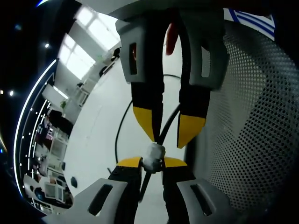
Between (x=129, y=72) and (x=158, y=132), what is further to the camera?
(x=158, y=132)

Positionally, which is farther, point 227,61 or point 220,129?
point 220,129

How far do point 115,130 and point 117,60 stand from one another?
1.20 meters

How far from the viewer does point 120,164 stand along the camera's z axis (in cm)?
8.2

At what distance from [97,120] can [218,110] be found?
2.048ft

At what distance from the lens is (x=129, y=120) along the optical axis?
0.39 m

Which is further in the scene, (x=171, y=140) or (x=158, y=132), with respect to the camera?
(x=171, y=140)

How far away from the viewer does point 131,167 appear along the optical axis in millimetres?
80

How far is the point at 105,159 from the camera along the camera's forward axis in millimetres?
346

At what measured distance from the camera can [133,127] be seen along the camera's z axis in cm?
35.4

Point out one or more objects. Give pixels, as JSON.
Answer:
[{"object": "small white cable gland", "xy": [153, 156]}, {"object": "black cable", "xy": [168, 122]}]

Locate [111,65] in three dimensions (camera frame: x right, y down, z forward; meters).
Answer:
(-0.569, -0.674, 1.194)

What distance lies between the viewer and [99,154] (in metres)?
0.38

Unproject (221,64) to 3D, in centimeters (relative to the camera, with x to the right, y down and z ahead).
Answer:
(4.2, -2.9, 4.3)

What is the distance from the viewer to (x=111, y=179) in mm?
61

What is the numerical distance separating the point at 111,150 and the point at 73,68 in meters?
4.03

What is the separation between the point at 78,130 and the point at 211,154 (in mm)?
937

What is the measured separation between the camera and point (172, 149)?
0.24 metres
